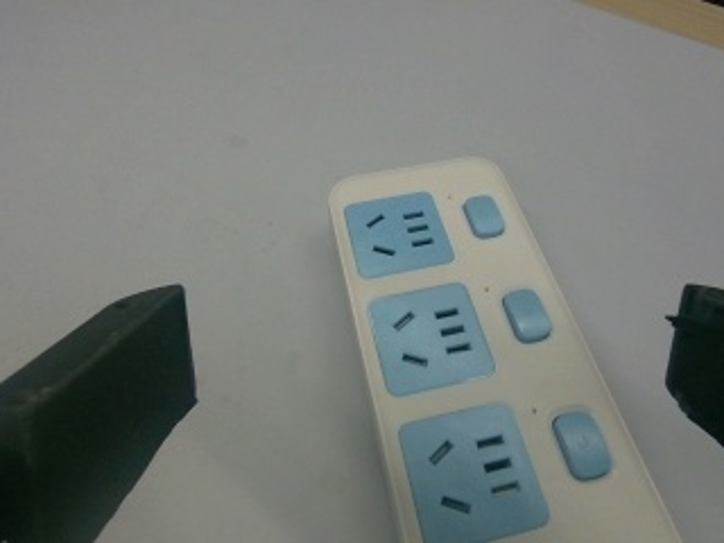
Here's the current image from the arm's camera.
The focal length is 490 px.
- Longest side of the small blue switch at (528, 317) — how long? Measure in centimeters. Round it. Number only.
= 2
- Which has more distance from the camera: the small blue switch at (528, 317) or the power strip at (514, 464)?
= small blue switch
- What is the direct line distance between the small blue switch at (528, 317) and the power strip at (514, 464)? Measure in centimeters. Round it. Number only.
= 5
